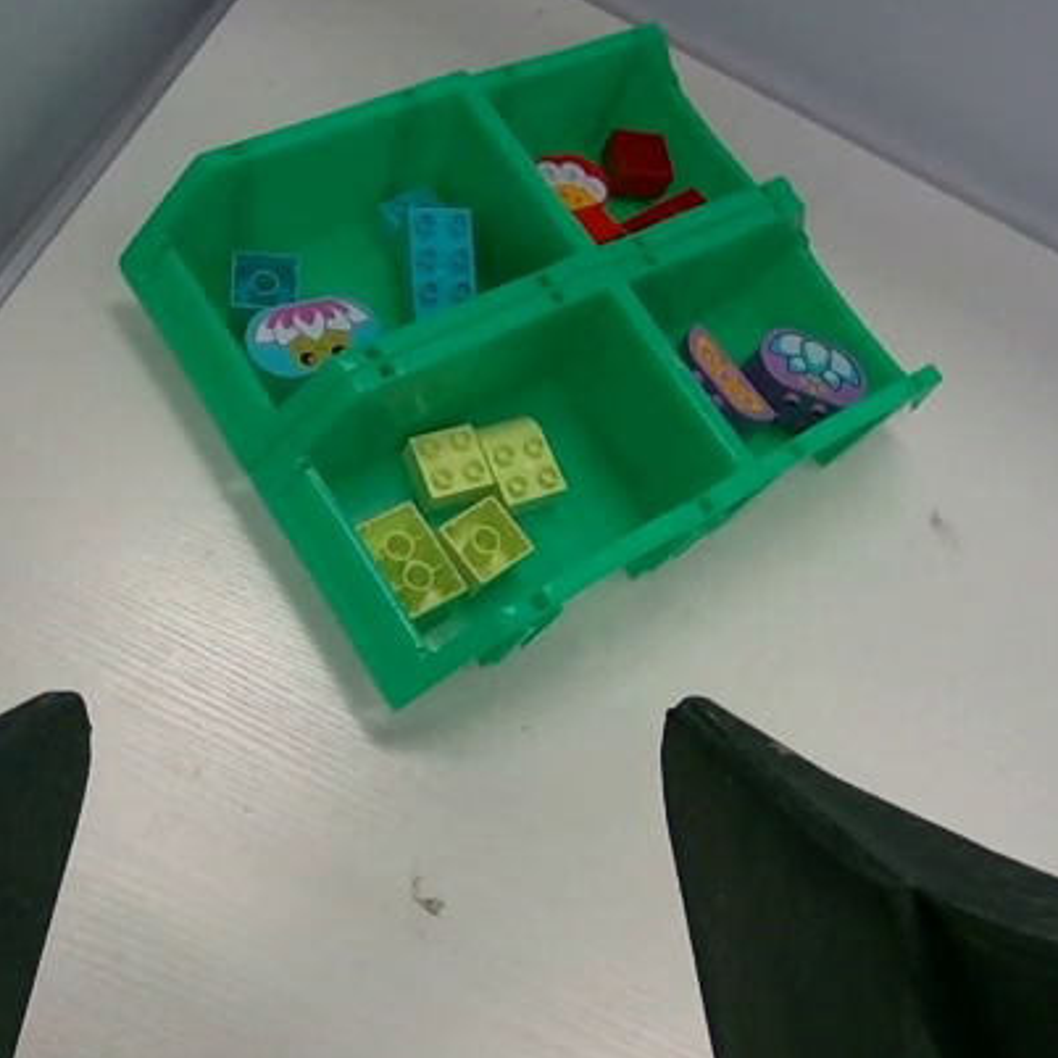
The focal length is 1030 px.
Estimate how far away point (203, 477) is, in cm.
46.2
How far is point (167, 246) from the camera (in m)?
0.45
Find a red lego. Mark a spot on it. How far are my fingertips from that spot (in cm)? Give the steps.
Where the fingertips would meet: at (366, 715), depth ≈ 14.9 cm
Red lego: at (635, 153), depth ≈ 57.0 cm
Ahead = object depth − fingertip depth = 57.0 − 14.9 = 42.1 cm
Right of the fingertips ≈ 13.4 cm
Down from the fingertips ≈ -26.4 cm
Distance = √(ahead² + right² + down²) = √(42.1² + 13.4² + (-26.4)²) = 51.5 cm
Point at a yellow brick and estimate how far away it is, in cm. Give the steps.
Location: (517, 451)
Opposite edges: (508, 422), (538, 504)
Span in pixels = √((538 − 508)² + (504 − 422)²) = 87 px
Real span ≈ 4.2 cm
Depth = focal length × real span ÷ span in pixels = 1030 × 4.2 ÷ 87 = 49.7 cm
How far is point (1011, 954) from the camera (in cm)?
6.2
